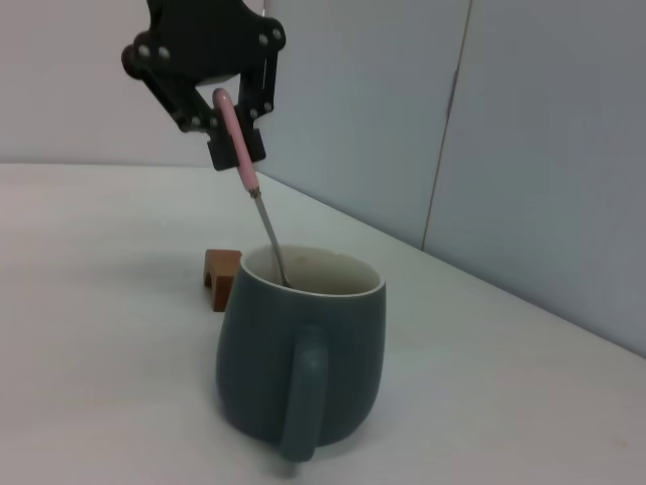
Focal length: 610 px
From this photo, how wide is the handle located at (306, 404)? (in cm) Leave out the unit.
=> 1.5
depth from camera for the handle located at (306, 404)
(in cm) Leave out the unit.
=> 27.4
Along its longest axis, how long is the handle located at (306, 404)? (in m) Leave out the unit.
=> 0.061
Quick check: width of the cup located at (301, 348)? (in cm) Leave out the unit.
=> 9.0
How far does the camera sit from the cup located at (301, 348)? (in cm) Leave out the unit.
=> 28.5
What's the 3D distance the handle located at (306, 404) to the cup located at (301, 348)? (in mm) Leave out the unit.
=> 26
